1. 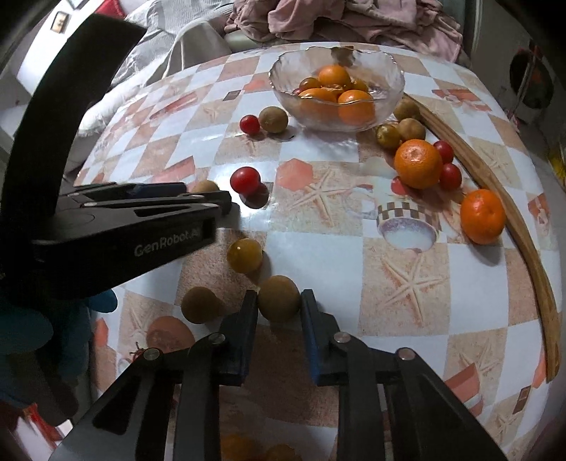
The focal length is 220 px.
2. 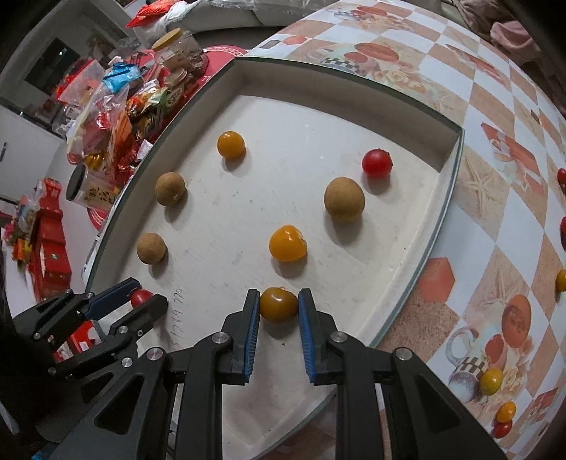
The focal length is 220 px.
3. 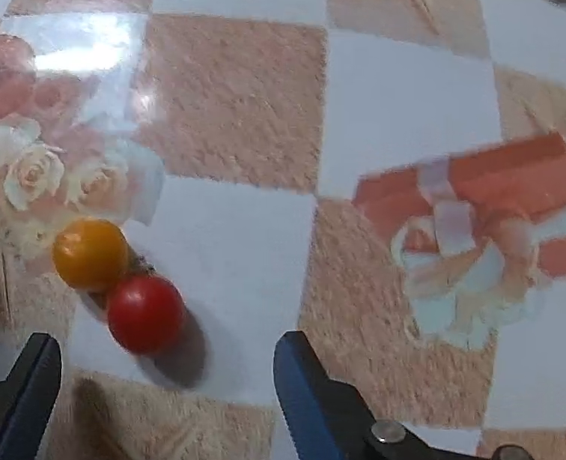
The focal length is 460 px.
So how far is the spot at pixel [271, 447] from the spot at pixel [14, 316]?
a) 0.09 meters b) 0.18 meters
a

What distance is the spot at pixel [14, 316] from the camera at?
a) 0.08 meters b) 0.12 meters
b

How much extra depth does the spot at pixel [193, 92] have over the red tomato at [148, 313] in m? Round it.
0.03 meters

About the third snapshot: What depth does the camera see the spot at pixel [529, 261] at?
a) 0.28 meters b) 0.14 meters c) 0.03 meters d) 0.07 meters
b

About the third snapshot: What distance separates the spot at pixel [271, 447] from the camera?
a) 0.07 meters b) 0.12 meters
b

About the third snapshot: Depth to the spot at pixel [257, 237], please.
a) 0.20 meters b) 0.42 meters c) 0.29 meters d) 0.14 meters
d

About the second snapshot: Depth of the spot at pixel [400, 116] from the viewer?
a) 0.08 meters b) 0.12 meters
b

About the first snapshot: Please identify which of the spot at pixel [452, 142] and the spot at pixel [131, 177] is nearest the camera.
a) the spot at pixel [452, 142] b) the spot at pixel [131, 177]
a

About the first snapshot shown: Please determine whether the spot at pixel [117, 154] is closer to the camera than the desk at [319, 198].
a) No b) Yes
a

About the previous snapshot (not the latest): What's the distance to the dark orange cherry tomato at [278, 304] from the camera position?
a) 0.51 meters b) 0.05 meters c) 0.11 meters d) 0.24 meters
c

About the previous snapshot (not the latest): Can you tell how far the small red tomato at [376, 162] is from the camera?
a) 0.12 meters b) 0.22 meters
a

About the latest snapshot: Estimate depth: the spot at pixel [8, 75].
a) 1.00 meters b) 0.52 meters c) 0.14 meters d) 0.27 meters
c

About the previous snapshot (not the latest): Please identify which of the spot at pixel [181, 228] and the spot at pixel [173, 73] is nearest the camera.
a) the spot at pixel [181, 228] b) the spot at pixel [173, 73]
a

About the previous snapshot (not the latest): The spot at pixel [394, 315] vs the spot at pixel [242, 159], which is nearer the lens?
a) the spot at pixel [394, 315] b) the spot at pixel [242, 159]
a

